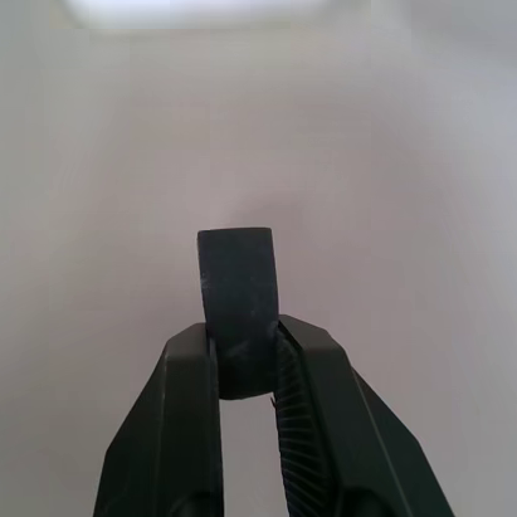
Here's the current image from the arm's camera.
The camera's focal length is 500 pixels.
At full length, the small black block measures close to 3.1 centimetres.
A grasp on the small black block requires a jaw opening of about 1.3 centimetres.
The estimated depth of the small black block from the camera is 9.0 centimetres.
